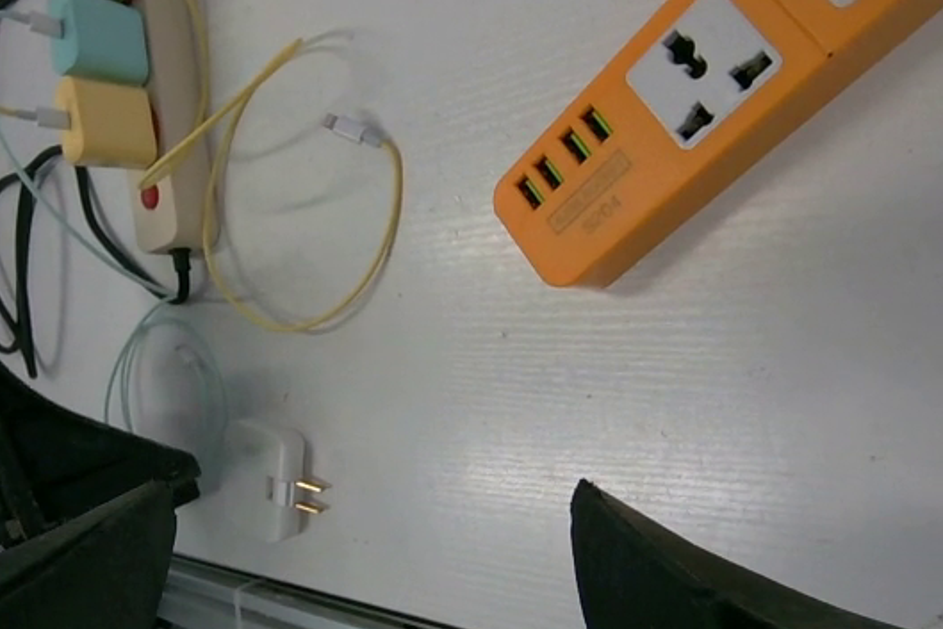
(1) A hand reaching in from which edge of the photo is more likely to knock the white adapter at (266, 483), left or right?
[a] left
[b] right
Solution: a
(2) From the camera's view, to catch the yellow plug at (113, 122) before it topples sideways into the white adapter, put the support on its right or left side?
[a] right
[b] left
Solution: a
